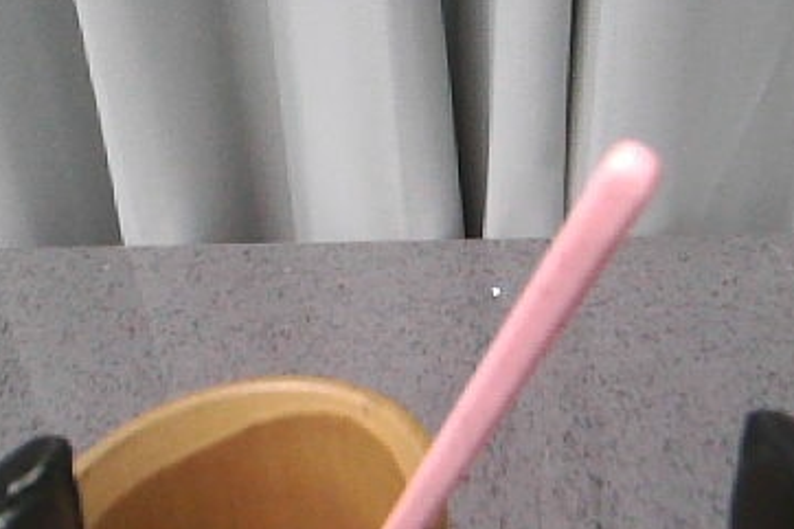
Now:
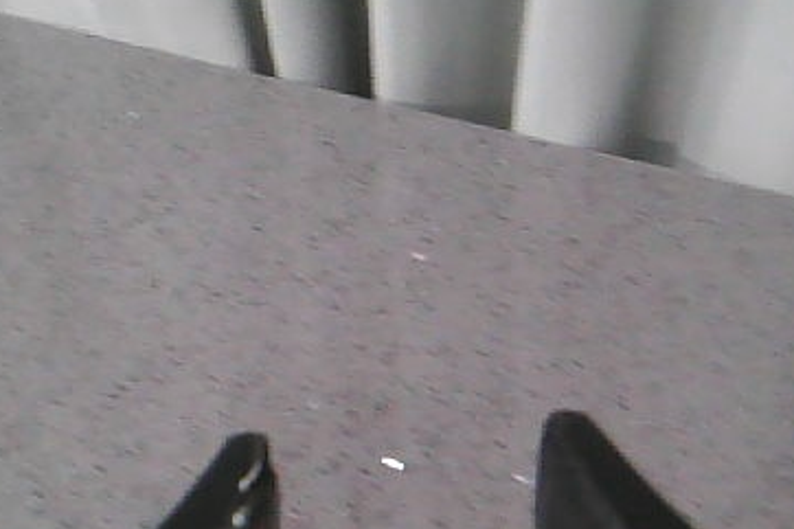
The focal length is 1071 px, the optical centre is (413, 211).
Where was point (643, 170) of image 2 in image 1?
[246, 248]
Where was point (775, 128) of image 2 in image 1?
[349, 180]
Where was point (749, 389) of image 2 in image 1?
hidden
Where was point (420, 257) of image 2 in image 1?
[17, 355]
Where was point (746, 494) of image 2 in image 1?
hidden
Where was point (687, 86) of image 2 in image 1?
[274, 169]
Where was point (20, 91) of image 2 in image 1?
out of view
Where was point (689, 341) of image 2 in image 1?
[285, 359]
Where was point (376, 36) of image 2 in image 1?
out of view
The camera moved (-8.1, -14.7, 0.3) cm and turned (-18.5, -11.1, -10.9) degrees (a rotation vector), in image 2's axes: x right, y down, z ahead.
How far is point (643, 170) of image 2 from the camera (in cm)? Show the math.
Same point in image 1: (246, 248)
Lens distortion: small
Corrected for the turn = (246, 248) rotated by (18.5, 11.1, 10.9) degrees = (483, -118)
Parallax in y = -118 - 170 = -288 px
Pixels from centre = -118 - 211 = -329 px
Depth = (focal length * move down - pixels from centre * move ahead) / parallax = (1071 * (-14.7) - (-329) * 0.3) / (-288) = (-15743.7 - (-98.7)) / (-288) = -15645 / (-288) = 54.3 cm
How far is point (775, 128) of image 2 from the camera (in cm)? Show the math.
Same point in image 1: (349, 180)
Lens distortion: small
Corrected for the turn = (349, 180) rotated by (18.5, 11.1, 10.9) degrees = (603, -175)
Parallax in y = -175 - 128 = -303 px
Pixels from centre = -175 - 211 = -386 px
Depth = (focal length * move down - pixels from centre * move ahead) / parallax = (1071 * (-14.7) - (-386) * 0.3) / (-303) = (-15743.7 - (-115.8)) / (-303) = -15627.9 / (-303) = 51.6 cm
